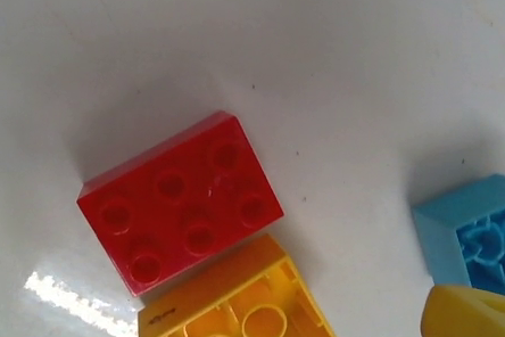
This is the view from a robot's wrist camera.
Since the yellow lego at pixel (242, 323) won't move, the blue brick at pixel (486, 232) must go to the left in the image to meet it.
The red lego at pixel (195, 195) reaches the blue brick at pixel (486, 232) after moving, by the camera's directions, 89 mm to the right, 13 mm down and 15 mm forward.
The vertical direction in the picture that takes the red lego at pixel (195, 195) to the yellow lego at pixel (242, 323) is down.
